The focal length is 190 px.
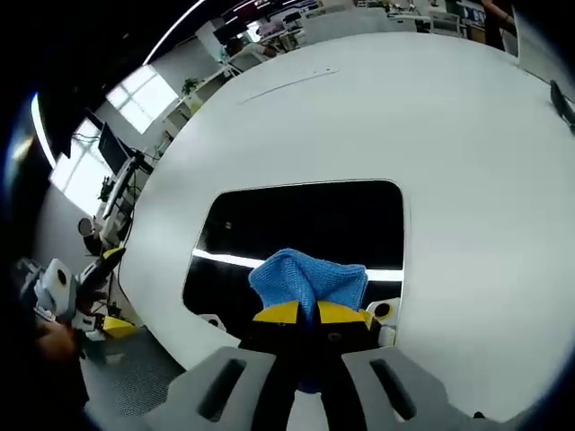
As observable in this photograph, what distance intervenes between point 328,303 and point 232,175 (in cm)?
24.3

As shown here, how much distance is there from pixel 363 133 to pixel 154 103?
5470mm

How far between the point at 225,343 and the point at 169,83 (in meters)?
5.594

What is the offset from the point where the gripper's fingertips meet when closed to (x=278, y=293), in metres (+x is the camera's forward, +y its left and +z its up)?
(-0.003, 0.024, 0.003)

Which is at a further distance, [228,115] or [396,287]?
[228,115]

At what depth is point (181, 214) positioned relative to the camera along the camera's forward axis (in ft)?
0.973

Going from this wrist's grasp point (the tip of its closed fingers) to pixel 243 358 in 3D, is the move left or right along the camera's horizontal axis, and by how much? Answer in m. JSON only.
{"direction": "left", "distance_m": 0.032}

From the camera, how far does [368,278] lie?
126mm

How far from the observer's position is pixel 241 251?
0.189 m

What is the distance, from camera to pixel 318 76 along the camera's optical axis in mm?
370

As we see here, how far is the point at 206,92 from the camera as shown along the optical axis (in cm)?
295.9

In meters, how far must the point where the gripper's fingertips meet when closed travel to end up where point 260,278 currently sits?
0.039

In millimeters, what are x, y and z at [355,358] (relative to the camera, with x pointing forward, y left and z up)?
(57, -23, -56)

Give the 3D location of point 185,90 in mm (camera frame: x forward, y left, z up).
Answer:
(3050, 2585, 2971)

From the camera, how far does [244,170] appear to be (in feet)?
0.890

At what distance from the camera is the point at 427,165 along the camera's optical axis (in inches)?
6.07

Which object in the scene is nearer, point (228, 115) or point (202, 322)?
point (202, 322)

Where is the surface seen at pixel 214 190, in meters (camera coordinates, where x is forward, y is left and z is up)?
(0.281, 0.133, 0.044)

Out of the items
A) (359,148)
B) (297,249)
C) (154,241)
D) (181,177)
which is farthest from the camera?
(181,177)

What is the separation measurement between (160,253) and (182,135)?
58.6cm

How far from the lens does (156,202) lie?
0.395 meters

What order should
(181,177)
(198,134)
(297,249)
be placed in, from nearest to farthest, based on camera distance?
1. (297,249)
2. (181,177)
3. (198,134)

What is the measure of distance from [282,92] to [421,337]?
506 mm

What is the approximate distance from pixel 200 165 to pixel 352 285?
38.0cm

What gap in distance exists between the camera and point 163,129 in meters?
3.530

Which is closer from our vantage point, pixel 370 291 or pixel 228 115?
pixel 370 291

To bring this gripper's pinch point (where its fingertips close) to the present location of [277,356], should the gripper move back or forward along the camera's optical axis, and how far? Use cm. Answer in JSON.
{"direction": "back", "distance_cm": 6.8}
